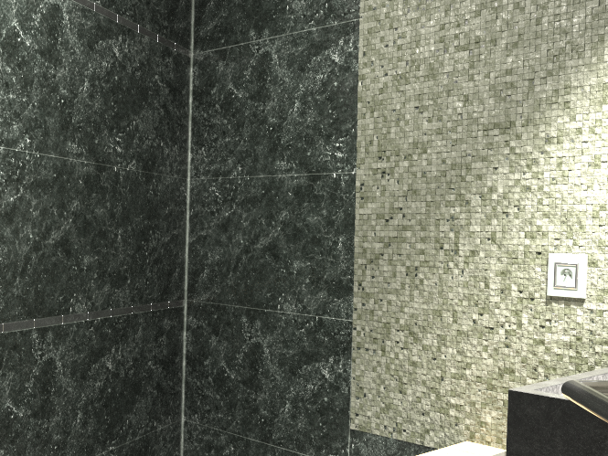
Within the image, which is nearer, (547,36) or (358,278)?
(547,36)

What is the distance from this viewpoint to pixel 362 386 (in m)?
2.89

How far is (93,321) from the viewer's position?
3033 millimetres

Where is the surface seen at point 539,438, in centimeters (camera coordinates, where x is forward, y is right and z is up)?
(169, 51, -46)

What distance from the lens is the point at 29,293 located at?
2697 millimetres

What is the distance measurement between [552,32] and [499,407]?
117cm

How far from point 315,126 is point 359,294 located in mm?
684

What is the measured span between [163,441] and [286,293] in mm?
928

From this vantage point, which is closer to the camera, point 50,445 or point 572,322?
point 572,322

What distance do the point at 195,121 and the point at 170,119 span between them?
163 millimetres

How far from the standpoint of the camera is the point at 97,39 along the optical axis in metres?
3.03

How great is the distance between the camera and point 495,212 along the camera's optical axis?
8.25 ft

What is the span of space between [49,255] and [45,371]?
39 centimetres

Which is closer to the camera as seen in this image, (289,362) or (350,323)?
(350,323)

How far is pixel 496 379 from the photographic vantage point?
248 cm

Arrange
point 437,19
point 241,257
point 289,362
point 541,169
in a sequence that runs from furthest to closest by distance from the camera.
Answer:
point 241,257 > point 289,362 > point 437,19 > point 541,169

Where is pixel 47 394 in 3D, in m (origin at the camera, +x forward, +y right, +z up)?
(2.78, -0.87, -0.57)

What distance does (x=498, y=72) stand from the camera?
8.27 feet

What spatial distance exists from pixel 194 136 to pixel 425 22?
1339mm

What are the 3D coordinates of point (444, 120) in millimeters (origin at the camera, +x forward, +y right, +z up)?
(2666, 473, 361)

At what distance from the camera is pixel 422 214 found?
8.93 ft

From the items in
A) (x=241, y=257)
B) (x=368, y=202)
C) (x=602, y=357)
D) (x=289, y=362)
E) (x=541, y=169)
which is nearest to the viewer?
(x=602, y=357)

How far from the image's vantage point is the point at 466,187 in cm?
260
